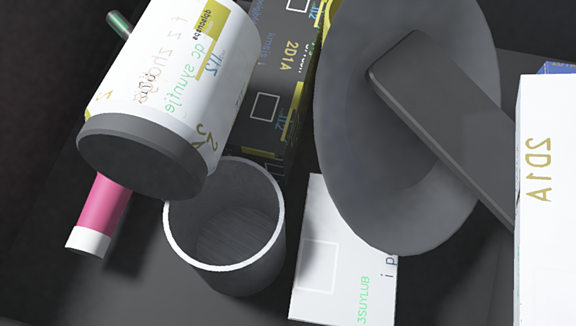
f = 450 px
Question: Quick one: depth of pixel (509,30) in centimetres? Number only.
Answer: 46.8

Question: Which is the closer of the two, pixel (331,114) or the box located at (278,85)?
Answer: pixel (331,114)

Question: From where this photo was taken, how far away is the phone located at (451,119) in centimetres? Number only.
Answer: 30.6

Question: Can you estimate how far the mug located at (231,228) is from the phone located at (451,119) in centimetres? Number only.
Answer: 20.9

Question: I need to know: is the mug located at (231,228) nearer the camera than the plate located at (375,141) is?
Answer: no

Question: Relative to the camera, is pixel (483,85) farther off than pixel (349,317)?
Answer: yes

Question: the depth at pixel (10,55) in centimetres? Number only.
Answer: 35.4

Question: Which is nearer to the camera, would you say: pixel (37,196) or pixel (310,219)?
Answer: pixel (310,219)

